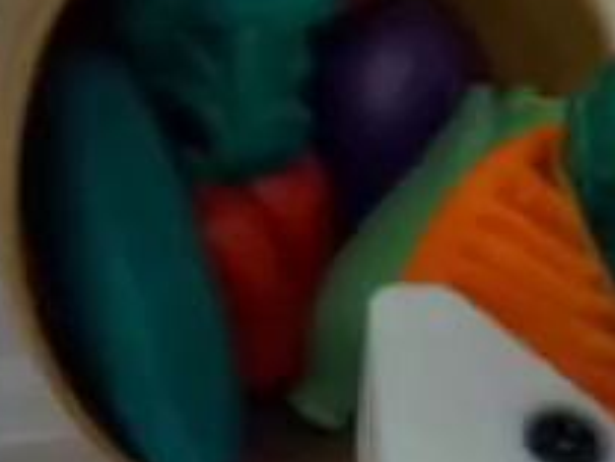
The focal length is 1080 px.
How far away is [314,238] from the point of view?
0.256m

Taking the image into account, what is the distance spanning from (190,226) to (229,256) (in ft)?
0.067

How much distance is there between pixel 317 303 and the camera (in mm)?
254

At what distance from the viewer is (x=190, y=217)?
0.749 ft

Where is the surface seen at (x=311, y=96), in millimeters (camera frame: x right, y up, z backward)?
(1, 33, -263)

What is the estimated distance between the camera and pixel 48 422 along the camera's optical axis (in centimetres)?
29.2

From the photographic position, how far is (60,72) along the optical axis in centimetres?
22.6

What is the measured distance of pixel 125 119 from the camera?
0.733 feet

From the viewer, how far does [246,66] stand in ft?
0.777

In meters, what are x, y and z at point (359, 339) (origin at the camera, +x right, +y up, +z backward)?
(0.012, -0.024, -0.244)

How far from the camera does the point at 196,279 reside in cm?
22.3

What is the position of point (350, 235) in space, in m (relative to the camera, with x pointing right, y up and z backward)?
(0.011, -0.001, -0.263)

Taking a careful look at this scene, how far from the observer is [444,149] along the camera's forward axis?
25.0 cm
